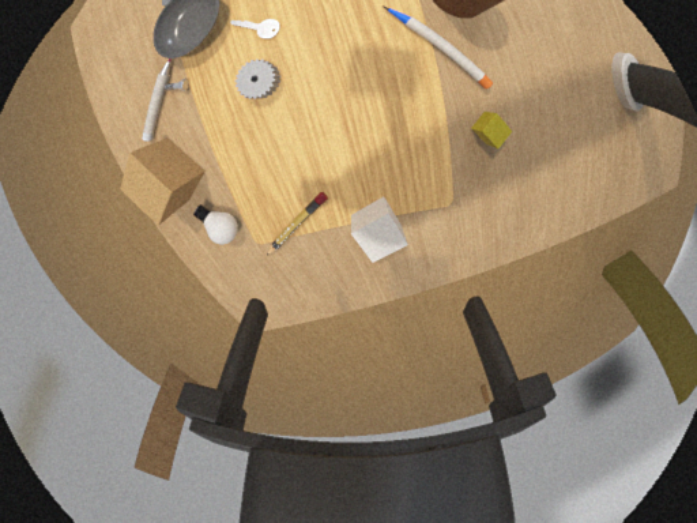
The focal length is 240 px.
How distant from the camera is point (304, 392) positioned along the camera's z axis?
6.769ft

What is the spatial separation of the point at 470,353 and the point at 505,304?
569 mm

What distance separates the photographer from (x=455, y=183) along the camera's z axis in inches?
8.86

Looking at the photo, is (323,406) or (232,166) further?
(323,406)

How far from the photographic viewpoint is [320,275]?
308 millimetres

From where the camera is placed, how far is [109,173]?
0.729 metres

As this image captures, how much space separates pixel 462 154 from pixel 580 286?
1.916m

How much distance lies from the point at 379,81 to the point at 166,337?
2.396 meters

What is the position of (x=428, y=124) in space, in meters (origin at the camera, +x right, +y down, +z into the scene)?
(0.076, -0.130, 0.189)

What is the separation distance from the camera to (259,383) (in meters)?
1.997

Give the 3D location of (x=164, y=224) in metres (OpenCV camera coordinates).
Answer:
(-0.262, -0.053, 0.259)

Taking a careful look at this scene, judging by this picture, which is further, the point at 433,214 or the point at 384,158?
the point at 433,214

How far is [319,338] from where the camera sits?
143.2cm

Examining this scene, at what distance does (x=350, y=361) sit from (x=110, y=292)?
7.249ft

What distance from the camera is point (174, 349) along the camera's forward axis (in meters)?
1.759

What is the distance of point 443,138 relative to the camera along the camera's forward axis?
7.71 inches

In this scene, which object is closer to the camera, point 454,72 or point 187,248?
point 454,72
